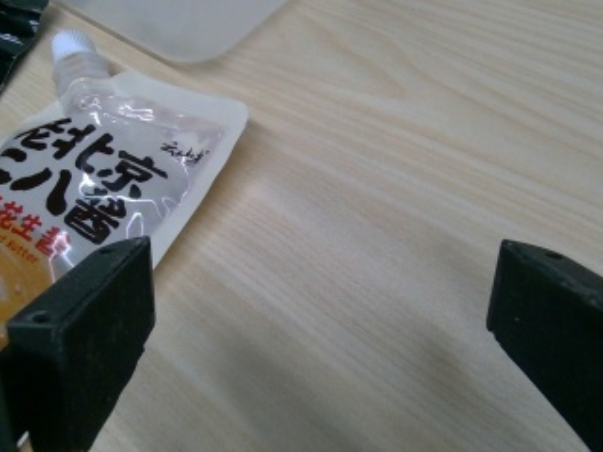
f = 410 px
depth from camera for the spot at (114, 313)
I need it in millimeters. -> Its depth is about 71 millimeters.
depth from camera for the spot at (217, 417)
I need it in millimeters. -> Its depth is about 111 millimeters.
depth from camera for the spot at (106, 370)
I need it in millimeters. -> Its depth is about 69 millimeters.
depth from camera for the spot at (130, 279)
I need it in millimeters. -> Its depth is about 77 millimeters.
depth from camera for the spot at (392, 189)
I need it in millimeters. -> Its depth is about 145 millimeters.
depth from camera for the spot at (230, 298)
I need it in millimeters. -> Its depth is about 128 millimeters.
